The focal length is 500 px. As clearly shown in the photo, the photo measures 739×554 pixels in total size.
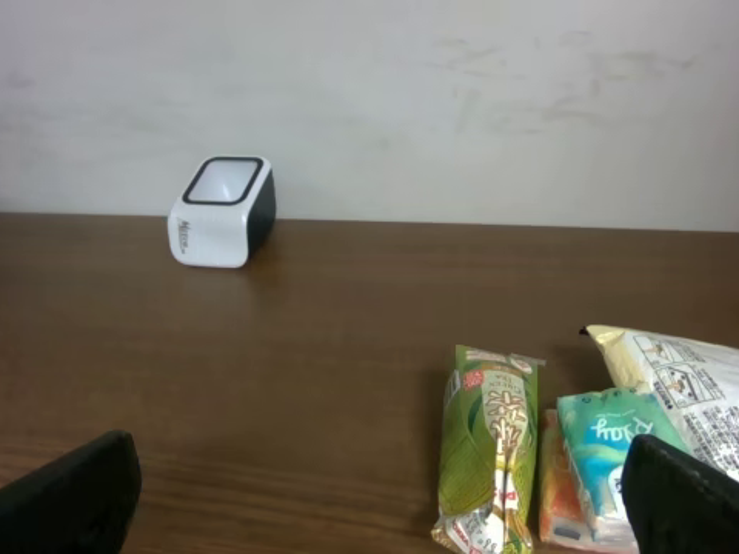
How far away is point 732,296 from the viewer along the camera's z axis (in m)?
0.455

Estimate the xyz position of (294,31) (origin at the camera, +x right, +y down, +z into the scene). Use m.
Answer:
(-0.082, -0.269, 0.546)

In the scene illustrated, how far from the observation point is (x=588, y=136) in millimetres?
549

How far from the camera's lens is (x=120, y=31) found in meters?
0.575

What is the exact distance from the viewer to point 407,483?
292 millimetres

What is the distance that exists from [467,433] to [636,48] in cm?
45.0

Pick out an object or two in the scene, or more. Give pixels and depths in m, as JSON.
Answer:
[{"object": "pale wall", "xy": [507, 108], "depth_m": 0.549}]

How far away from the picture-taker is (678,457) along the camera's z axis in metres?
0.079

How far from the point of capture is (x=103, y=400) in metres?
0.368

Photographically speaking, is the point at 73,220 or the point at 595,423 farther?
the point at 73,220

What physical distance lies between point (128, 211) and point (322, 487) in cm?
54.8

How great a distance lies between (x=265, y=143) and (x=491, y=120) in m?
0.272

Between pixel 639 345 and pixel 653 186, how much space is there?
1.063 ft

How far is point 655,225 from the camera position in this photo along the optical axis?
1.924ft

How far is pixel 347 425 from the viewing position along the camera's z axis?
1.101ft

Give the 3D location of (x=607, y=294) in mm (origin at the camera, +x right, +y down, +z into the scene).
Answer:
(224, 17, 464)

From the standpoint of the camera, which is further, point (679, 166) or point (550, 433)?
point (679, 166)
